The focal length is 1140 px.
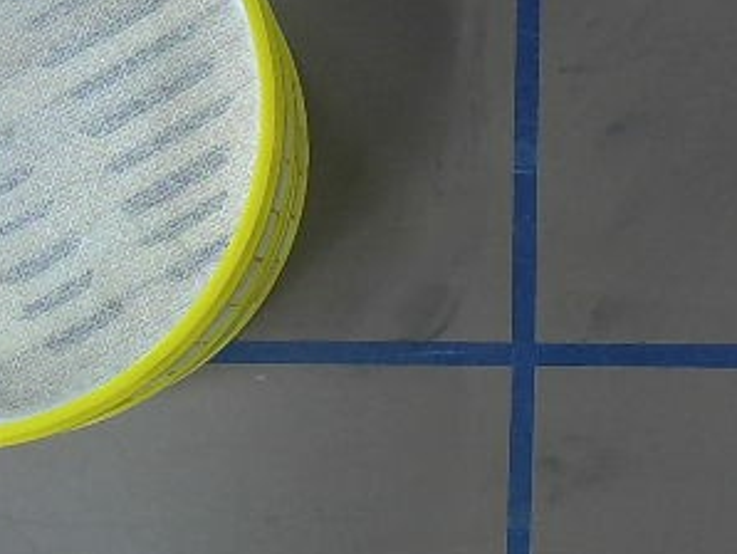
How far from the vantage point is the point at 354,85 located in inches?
18.95

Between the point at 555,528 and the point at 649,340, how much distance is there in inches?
3.53

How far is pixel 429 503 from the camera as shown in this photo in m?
0.482

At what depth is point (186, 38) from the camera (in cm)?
39.5

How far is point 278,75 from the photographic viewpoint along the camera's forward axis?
362 millimetres

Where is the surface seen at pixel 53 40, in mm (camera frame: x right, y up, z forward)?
(-106, 79, 399)

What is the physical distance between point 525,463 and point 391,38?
186 millimetres

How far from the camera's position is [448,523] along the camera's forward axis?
1.580 feet

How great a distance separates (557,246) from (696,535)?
0.453ft

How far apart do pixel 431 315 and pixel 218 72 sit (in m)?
0.143

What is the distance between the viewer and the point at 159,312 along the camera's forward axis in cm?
39.6

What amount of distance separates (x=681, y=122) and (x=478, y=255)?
101mm

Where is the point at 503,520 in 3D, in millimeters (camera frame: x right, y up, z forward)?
(58, -104, 481)

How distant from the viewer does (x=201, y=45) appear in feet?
1.296

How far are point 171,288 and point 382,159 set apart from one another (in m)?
0.124

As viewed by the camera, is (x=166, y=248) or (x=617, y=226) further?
(x=617, y=226)

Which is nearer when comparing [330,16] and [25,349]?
[25,349]

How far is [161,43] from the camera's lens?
39.6 cm

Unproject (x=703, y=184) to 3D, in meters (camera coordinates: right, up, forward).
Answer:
(0.140, 0.039, 0.477)

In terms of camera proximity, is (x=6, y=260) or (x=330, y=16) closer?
(x=6, y=260)

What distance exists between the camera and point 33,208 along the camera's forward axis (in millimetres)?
399
